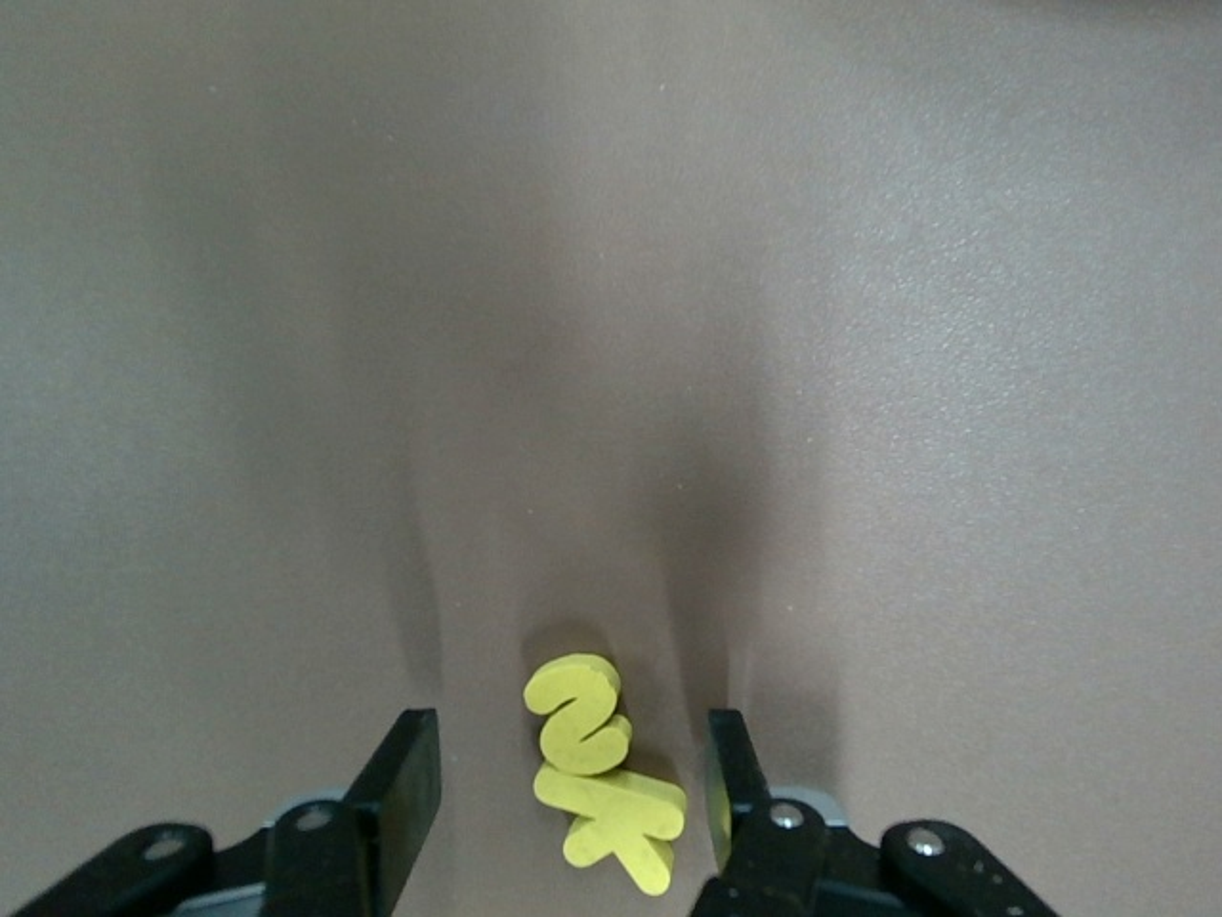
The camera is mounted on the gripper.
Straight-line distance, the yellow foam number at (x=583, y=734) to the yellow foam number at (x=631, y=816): 2.1 centimetres.
